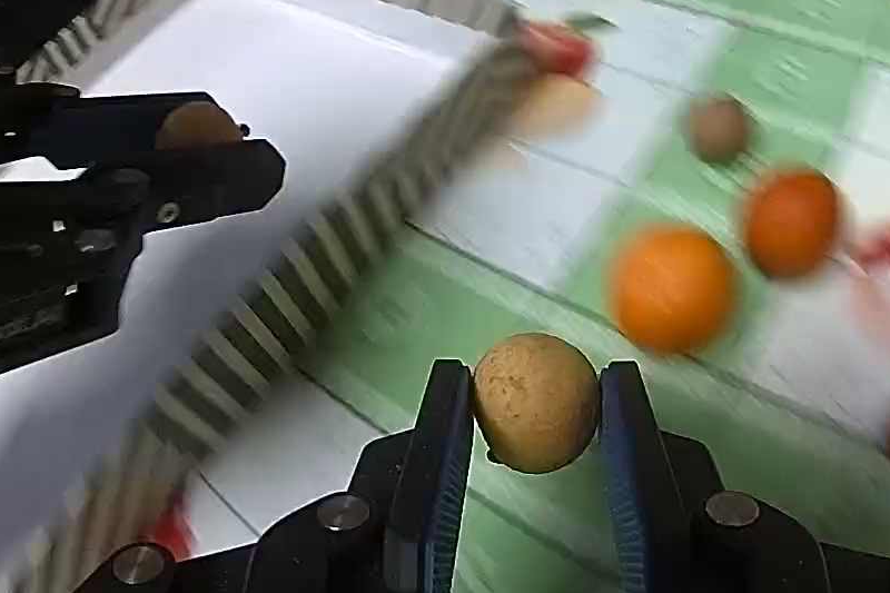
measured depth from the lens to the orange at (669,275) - 16 centimetres
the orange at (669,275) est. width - 3 centimetres
